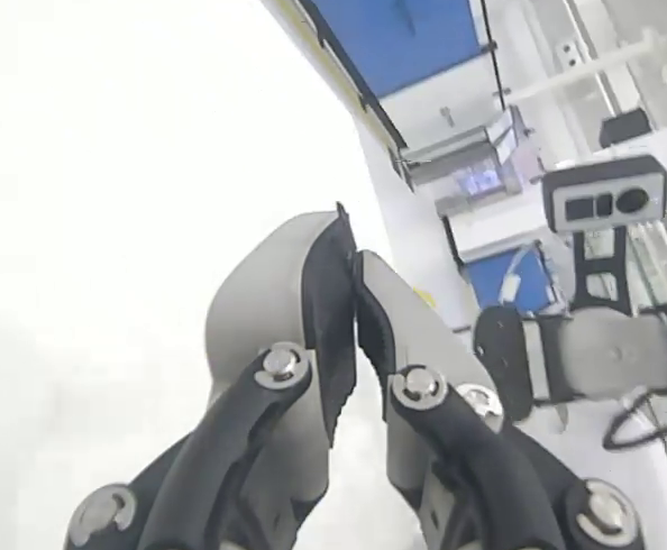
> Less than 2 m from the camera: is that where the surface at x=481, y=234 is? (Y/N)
N
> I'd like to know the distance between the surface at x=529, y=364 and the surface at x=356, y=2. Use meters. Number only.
2.819
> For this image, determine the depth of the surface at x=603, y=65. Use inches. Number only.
199.9
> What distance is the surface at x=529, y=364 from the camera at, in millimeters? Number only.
266
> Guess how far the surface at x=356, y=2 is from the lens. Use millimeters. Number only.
2640
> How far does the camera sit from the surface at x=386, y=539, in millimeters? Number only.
437
